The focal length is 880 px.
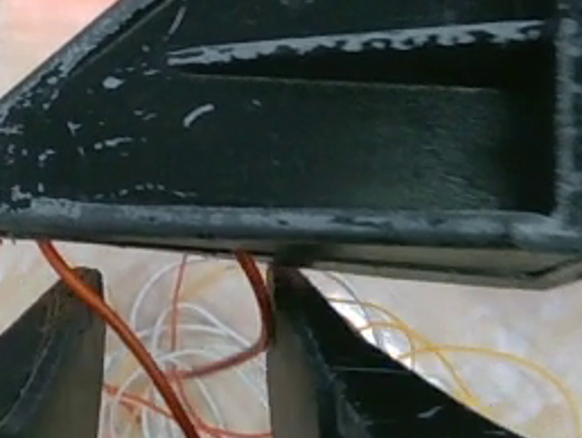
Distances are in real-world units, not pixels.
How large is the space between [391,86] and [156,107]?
3.0cm

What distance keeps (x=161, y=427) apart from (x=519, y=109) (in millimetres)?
346

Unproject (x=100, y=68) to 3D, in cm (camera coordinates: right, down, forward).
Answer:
(-2.5, -2.0, 11.5)

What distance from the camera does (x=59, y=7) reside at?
0.487 meters

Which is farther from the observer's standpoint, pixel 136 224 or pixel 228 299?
pixel 228 299

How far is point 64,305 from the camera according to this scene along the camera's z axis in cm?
11.8

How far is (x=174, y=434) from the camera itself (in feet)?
1.381

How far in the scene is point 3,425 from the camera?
0.079 metres

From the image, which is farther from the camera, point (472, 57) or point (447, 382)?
point (447, 382)

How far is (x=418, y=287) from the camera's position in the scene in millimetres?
461

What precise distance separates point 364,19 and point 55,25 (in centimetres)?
40.7

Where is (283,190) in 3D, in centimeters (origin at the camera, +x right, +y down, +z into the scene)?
(-0.1, -0.4, 10.9)

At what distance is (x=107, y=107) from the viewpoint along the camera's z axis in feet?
0.373

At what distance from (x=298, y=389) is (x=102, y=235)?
0.035m

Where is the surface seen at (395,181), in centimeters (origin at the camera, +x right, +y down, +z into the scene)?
(1.2, -0.5, 10.6)

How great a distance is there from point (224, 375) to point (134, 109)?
1.095 feet

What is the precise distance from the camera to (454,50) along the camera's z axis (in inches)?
4.00

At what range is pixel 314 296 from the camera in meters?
0.124

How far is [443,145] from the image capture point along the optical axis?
0.107 m

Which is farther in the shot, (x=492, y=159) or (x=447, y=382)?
(x=447, y=382)
